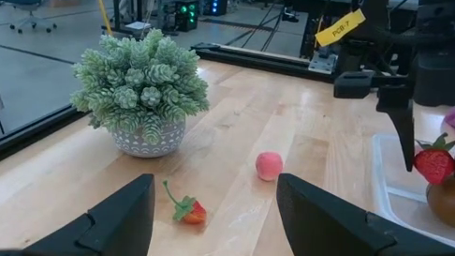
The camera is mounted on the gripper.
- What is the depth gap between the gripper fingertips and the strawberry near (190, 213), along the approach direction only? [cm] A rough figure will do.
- 14 cm along the approach axis.
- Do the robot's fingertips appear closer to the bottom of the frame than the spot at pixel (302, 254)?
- No.
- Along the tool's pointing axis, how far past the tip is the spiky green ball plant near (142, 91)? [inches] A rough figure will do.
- Still 8 in.
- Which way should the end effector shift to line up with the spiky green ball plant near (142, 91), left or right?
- Left.
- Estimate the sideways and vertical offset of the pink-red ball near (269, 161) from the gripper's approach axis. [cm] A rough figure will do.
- Move the gripper 8 cm right and 9 cm down.
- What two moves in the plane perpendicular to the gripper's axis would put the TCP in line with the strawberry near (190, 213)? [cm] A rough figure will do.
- To center the strawberry near (190, 213) on the tool axis, the gripper moves 1 cm left and 10 cm down.
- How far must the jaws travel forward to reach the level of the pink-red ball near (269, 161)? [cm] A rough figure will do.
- 21 cm in the pointing direction.
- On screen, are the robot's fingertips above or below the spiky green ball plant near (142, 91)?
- The robot's fingertips appear below the spiky green ball plant near (142, 91) in the camera image.
